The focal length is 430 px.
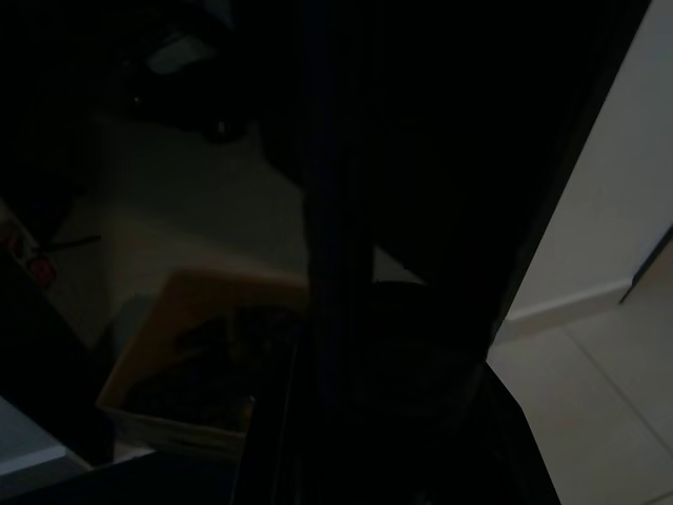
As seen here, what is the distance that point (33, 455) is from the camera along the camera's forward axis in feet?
2.136

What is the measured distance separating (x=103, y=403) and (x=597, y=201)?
33.05 inches

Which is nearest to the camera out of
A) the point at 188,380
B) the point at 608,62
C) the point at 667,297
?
the point at 608,62

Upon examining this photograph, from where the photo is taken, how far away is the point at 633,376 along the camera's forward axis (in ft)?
2.808

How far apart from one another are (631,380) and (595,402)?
98 millimetres

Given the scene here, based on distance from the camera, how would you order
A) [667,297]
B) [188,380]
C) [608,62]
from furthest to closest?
1. [667,297]
2. [188,380]
3. [608,62]

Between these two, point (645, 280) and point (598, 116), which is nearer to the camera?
point (598, 116)

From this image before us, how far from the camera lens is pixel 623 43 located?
1.616 feet

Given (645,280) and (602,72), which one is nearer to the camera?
(602,72)

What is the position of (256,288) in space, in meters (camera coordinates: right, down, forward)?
(-0.153, 0.080, 0.832)

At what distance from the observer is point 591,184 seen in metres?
0.651

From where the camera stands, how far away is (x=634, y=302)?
970mm

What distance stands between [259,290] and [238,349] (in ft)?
0.454

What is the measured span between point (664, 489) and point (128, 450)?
92.6 centimetres

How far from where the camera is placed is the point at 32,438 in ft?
2.044

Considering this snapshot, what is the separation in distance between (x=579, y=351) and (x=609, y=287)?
0.155m

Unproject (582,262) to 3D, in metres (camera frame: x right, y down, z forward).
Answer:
(0.475, 0.028, 0.810)

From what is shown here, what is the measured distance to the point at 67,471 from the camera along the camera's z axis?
704mm

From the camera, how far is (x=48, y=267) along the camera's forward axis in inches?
40.63

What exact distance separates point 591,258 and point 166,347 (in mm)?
831

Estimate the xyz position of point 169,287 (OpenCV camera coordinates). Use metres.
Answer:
(-0.314, 0.076, 0.812)

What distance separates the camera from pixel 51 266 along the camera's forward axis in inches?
41.30

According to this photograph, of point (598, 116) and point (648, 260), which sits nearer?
point (598, 116)
